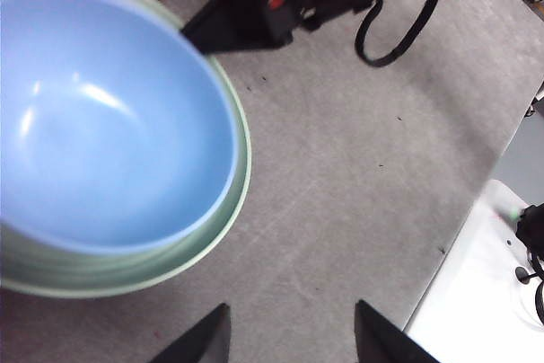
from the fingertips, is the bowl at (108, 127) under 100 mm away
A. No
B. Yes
A

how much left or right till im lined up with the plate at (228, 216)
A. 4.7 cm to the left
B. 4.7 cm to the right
A

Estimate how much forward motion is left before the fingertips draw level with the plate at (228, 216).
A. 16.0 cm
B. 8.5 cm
A

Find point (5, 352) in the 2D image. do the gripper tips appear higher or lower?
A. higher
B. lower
A

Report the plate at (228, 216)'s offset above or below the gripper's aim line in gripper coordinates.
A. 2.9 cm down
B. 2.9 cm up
A

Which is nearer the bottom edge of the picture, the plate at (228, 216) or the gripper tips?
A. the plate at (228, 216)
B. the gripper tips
B

